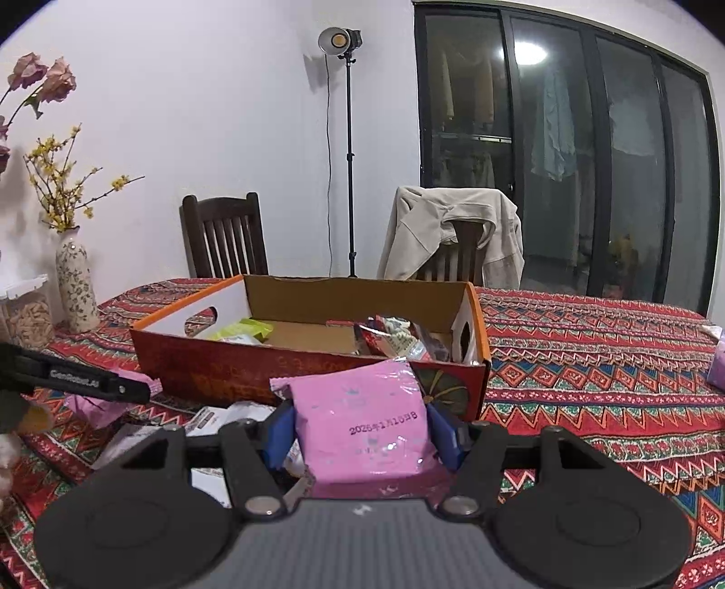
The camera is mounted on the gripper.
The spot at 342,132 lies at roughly 163 centimeters from the camera.
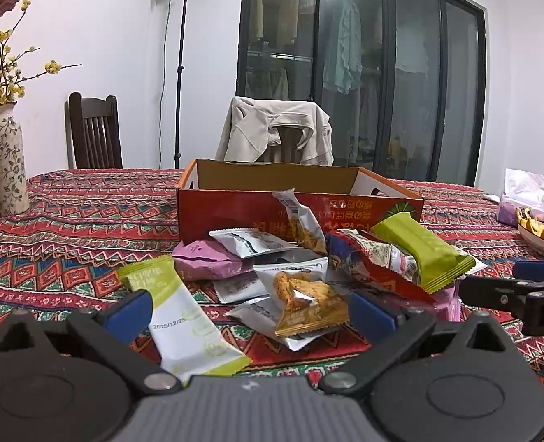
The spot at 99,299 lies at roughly 24 centimeters from the camera.
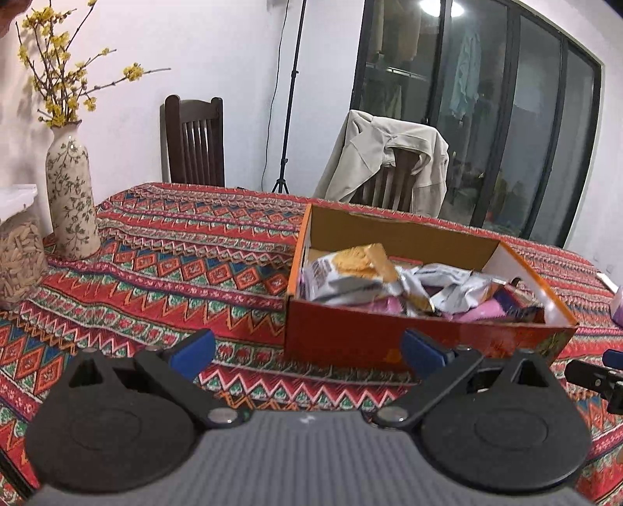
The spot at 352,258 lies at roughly 27 centimeters from the camera.
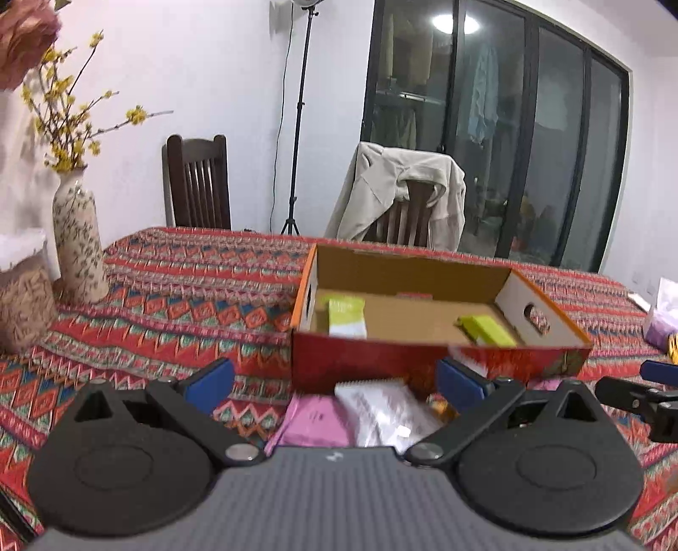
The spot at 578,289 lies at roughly 61 centimeters from the camera.
